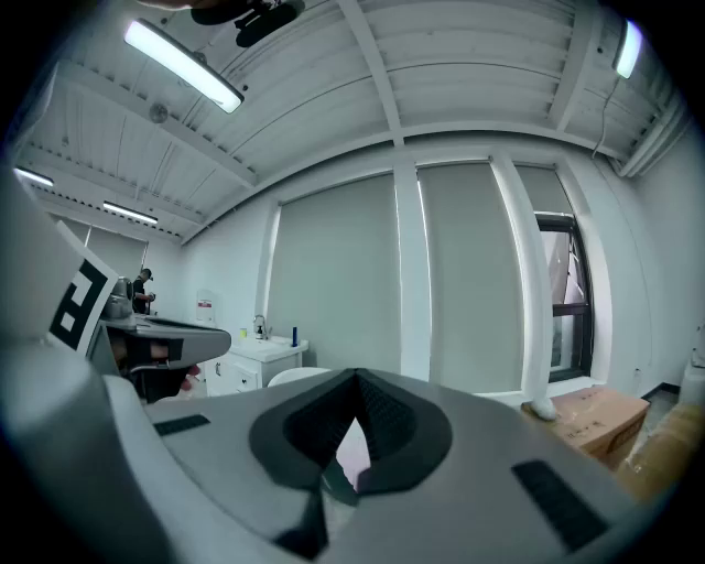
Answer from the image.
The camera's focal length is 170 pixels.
Prompt: Estimate how far the spot at pixel (308, 365) lies from the spot at pixel (403, 149) in the physical scene. Report lengths in metres. No need to be exact. Tell me briefly.
Response: approx 2.4 m

Prompt: Estimate how far the spot at pixel (404, 176) lies from the spot at pixel (403, 266) in the physical scene. Report lengths in metres. No need to be exact. Tell me briefly.
Response: approx 0.9 m

Prompt: Estimate how far the spot at pixel (438, 219) lies from the spot at pixel (306, 356) in the physical scene. Report lengths in metres. No need to be exact. Tell me briefly.
Response: approx 1.8 m

Prompt: Checking: how far is the spot at pixel (403, 149) from my camera right now in metres? No need to be exact. Answer in a sentence.
Response: Its depth is about 1.3 m.

Prompt: Determine whether the spot at pixel (295, 351) or the spot at pixel (308, 365) is closer to the camera. Answer in a sentence.
Response: The spot at pixel (295, 351) is nearer.

